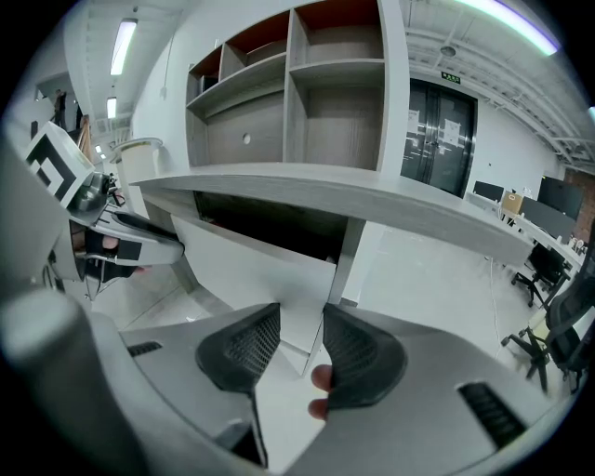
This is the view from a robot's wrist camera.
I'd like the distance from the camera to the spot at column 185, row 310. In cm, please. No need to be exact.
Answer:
62
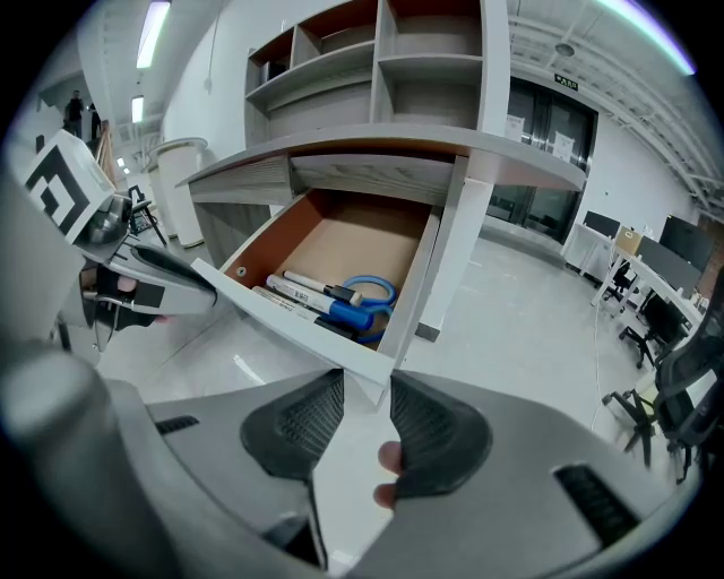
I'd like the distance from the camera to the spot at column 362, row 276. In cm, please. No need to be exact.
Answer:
18
